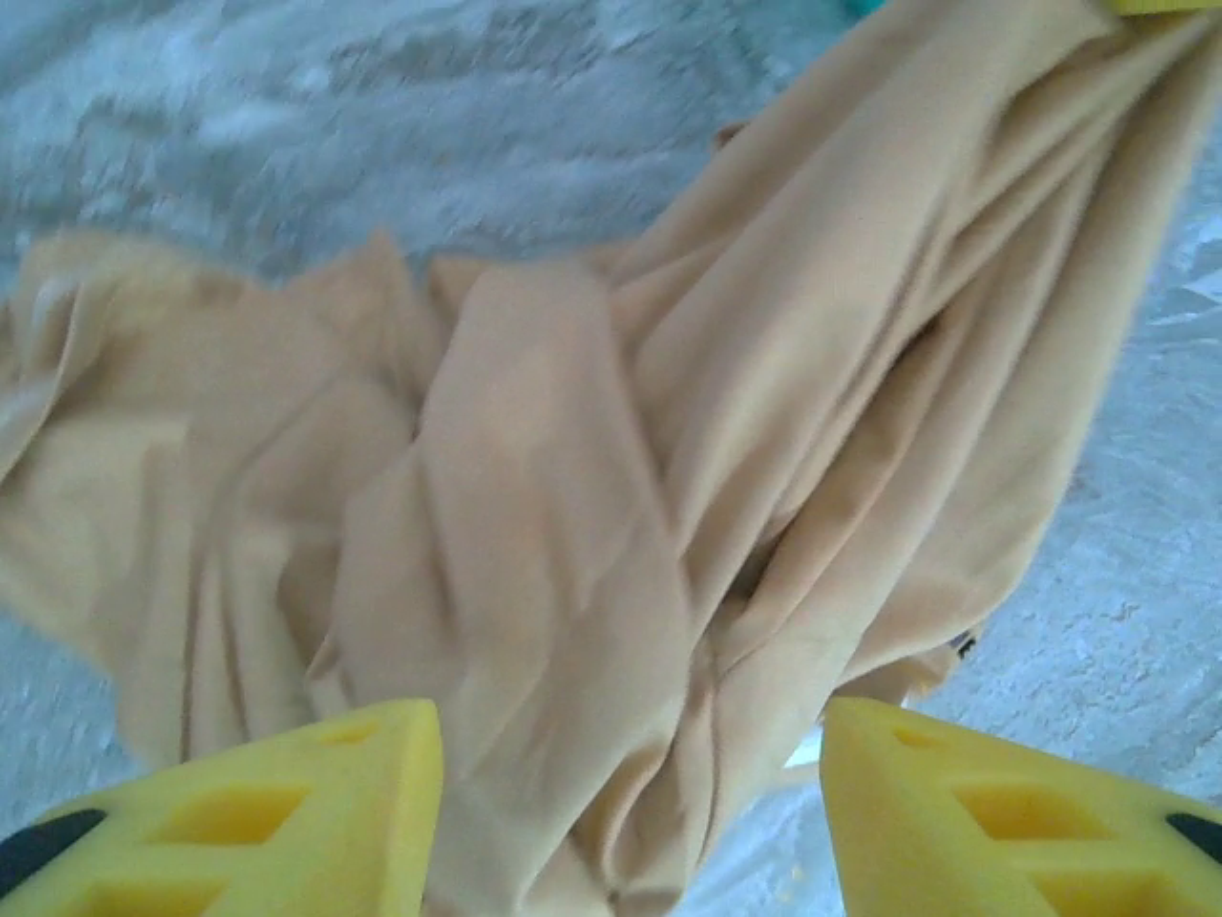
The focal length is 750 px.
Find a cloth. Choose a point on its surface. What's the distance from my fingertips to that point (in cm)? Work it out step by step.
Where the fingertips would meet: at (630, 741), depth ~ 9.3 cm
Cloth: at (617, 501), depth ~ 15.9 cm
Forward = object depth - fingertip depth = 15.9 - 9.3 = 6.6 cm
Right of the fingertips ~ -0.2 cm
Down from the fingertips ~ -2.6 cm
Total distance = sqrt(forward**2 + right**2 + down**2) = sqrt(6.6**2 + (-0.2)**2 + (-2.6)**2) = 7.1 cm
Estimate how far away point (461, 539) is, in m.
0.16
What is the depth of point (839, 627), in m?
0.17
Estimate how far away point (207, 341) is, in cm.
23.8
